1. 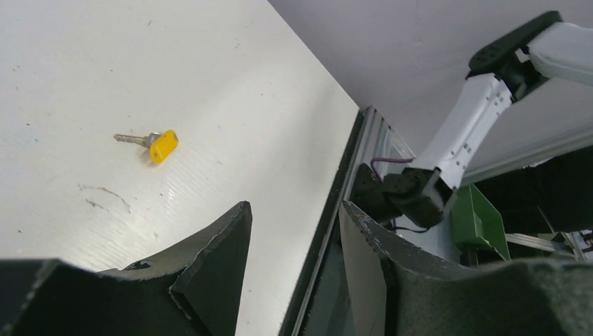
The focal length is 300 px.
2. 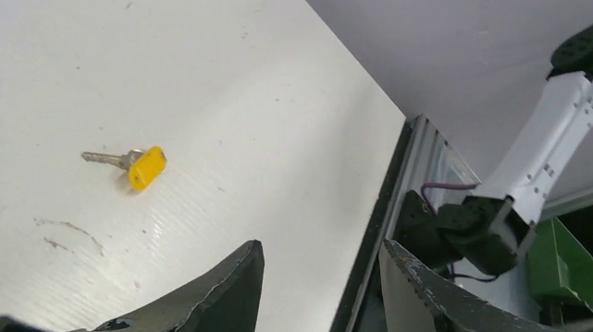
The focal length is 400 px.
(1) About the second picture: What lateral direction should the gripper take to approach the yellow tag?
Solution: left
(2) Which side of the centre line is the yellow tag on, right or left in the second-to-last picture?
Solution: left
